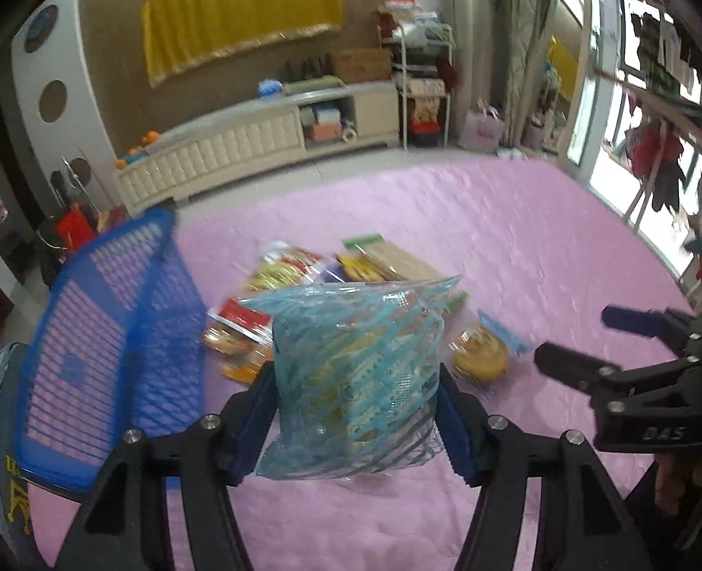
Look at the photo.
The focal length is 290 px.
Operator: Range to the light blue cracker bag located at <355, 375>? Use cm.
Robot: 8.8 cm.
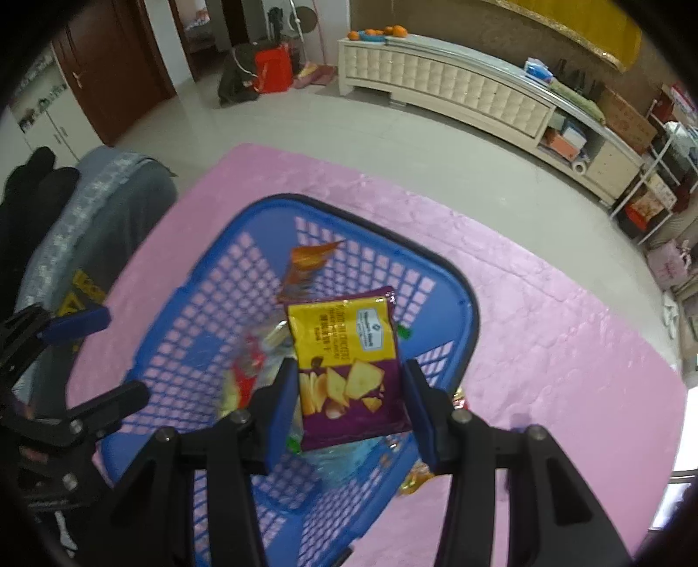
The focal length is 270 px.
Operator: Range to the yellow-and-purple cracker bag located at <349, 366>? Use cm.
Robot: 11.4 cm.
